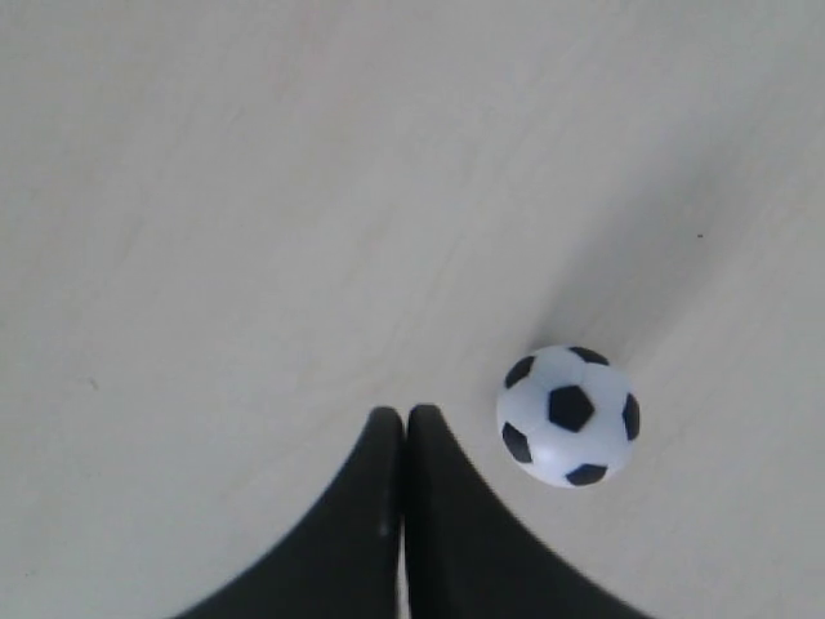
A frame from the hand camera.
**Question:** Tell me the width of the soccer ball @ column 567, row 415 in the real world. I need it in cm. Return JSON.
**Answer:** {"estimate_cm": 3.3}

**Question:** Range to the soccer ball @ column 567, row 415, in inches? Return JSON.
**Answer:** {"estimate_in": 5.9}

